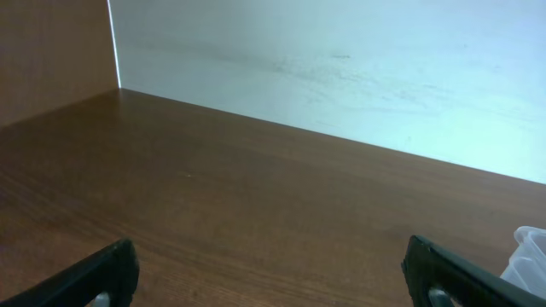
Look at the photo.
Operator: In a straight line, how far is the container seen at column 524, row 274 from the fingertips (metres)?
Robot: 0.270 m
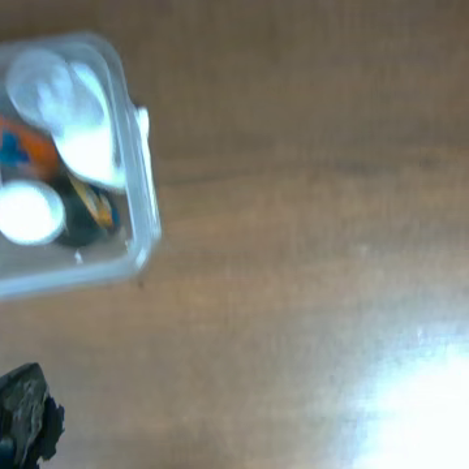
Operator: In a straight line, how far is the container seen at column 20, row 269 from the fingertips (metres)?
Robot: 0.296 m
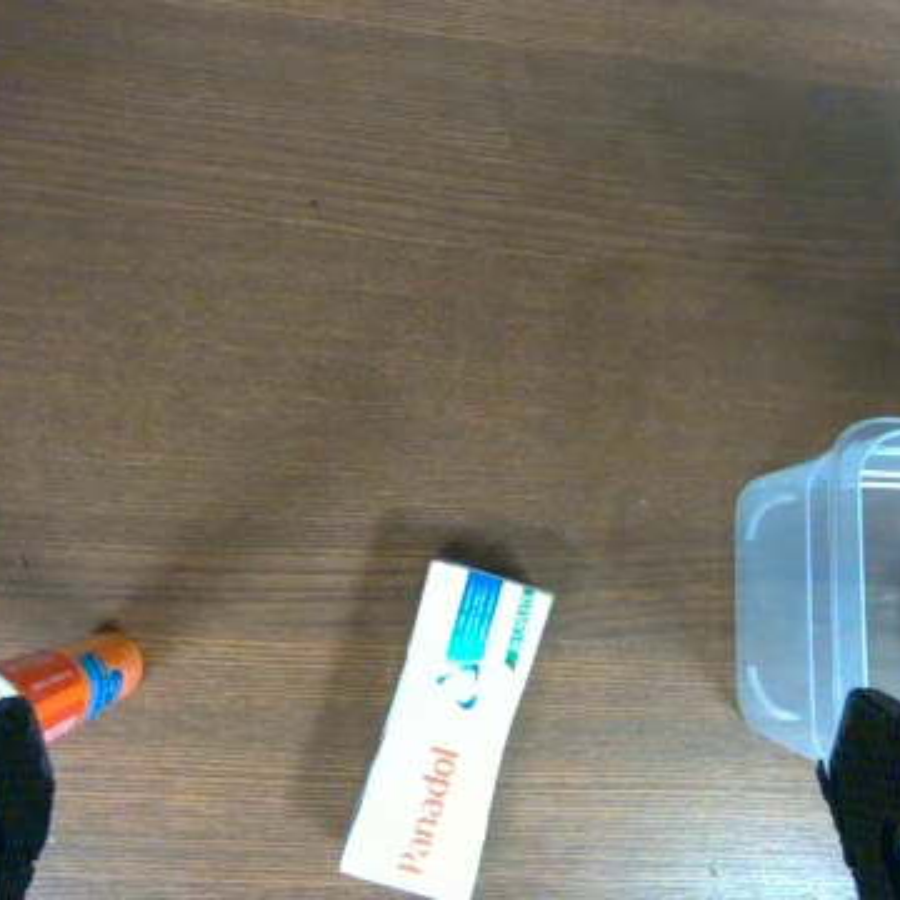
Operator: In a straight line, how far is the box seen at column 413, row 846 from the fingertips (metres)?
Robot: 0.234 m
